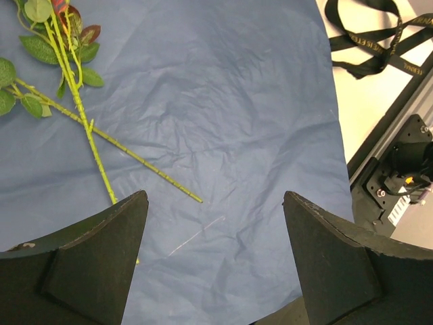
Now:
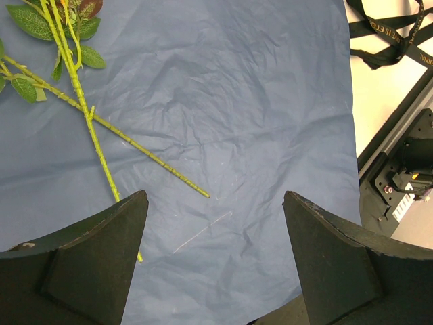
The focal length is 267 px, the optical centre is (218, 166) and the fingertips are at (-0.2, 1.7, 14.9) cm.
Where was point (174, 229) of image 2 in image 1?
[169, 233]
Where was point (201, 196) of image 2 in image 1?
[194, 201]
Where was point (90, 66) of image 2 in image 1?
[90, 84]
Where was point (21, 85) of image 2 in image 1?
[29, 103]
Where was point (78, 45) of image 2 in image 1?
[79, 67]
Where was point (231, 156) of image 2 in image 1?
[222, 163]
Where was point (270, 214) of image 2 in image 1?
[262, 219]
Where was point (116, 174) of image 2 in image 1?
[114, 181]
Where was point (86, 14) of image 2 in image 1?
[87, 40]
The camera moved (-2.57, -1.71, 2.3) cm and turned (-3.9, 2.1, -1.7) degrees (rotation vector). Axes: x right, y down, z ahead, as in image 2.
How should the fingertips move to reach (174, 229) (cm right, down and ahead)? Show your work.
Match in image 1: (169, 233)
Lens distortion: small
With the camera's turn undone = (169, 233) rotated by (3.9, -2.1, 1.7) degrees = (158, 213)
Disparity in x = 158 - 174 = -16 px
Pixels from centre = 158 - 218 = -60 px
Depth = (focal length * move right - pixels from centre * move ahead) / disparity = (267 * (-2.57) - (-60) * 2.3) / (-16) = (-686.19 - (-138)) / (-16) = -548.19 / (-16) = 34.3 cm
Right of the camera = (x - centre x) * depth / focal length = (174 - 218) * 34.3 / 267 = -5.7 cm
Down from the camera = (y - centre y) * depth / focal length = (229 - 166) * 34.3 / 267 = 8.1 cm
Offset = (right, down, depth) - fingertips = (-5.7, 8.1, 34.3) - (-0.2, 1.7, 14.9) = (-5.5, 6.4, 19.4) cm
Between the fingers? no
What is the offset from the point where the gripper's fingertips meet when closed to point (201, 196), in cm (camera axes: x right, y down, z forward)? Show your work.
Match in image 1: (194, 201)
Lens distortion: small
With the camera's turn undone = (194, 201) rotated by (3.9, -2.1, 1.7) degrees = (184, 182)
Disparity in x = 184 - 201 = -17 px
Pixels from centre = 184 - 218 = -34 px
Depth = (focal length * move right - pixels from centre * move ahead) / disparity = (267 * (-2.57) - (-34) * 2.3) / (-17) = (-686.19 - (-78.2)) / (-17) = -607.99 / (-17) = 35.8 cm
Right of the camera = (x - centre x) * depth / focal length = (201 - 218) * 35.8 / 267 = -2.3 cm
Down from the camera = (y - centre y) * depth / focal length = (196 - 166) * 35.8 / 267 = 4.0 cm
Offset = (right, down, depth) - fingertips = (-2.3, 4.0, 35.8) - (-0.2, 1.7, 14.9) = (-2.1, 2.3, 20.9) cm
Between the fingers? no
